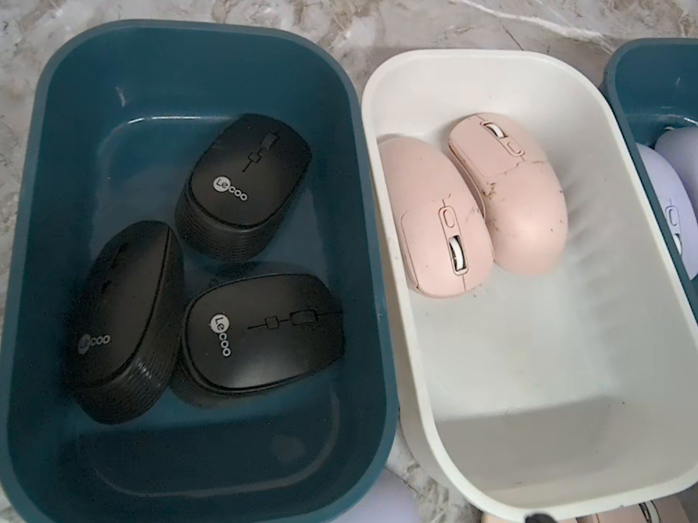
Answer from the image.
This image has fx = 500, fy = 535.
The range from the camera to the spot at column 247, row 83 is 30.6 centimetres.
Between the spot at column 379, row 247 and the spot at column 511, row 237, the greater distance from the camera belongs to the spot at column 511, row 237.
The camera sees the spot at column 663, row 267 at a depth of 28.4 centimetres.
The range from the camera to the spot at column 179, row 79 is 29.7 centimetres.
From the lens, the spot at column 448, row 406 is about 29.5 centimetres away.
